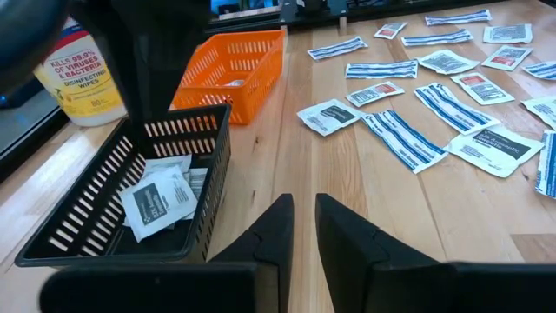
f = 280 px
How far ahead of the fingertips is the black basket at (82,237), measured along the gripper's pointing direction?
approximately 3.0 in
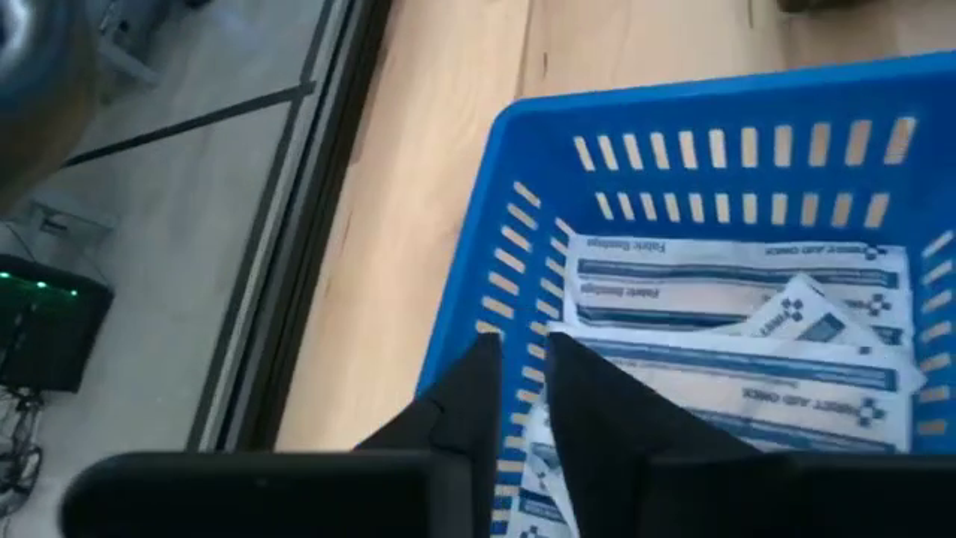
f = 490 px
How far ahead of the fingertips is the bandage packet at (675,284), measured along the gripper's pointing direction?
approximately 1.5 in
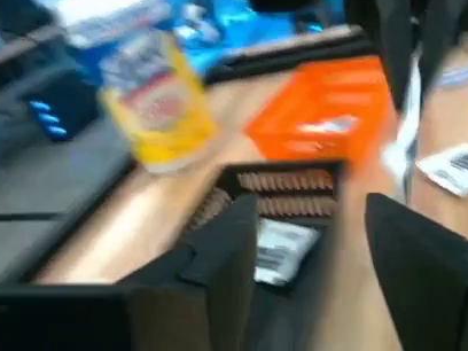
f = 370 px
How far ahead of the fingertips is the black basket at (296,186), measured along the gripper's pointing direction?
approximately 6.9 in
